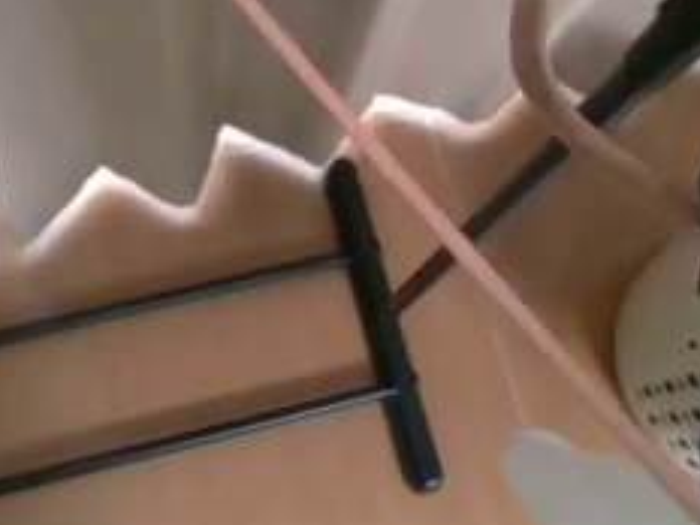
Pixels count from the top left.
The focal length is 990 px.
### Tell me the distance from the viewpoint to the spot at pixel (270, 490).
1130 mm

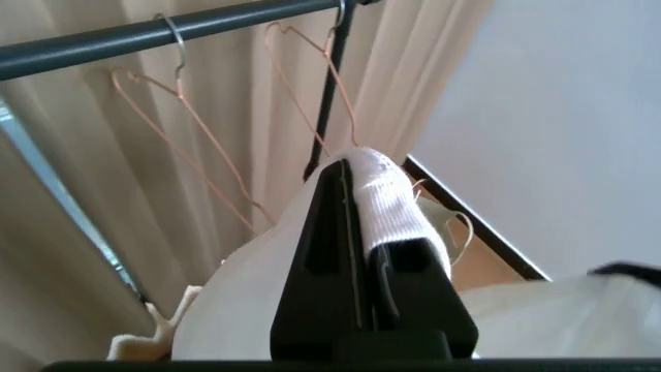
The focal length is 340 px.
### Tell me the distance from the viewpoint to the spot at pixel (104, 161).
632 mm

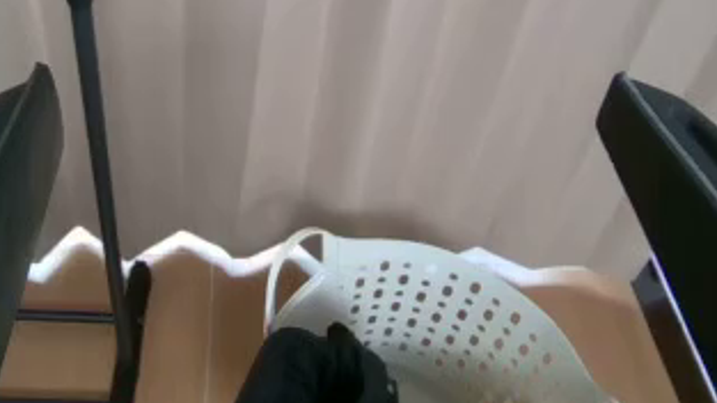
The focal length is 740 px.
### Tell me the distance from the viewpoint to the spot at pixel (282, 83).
1094 mm

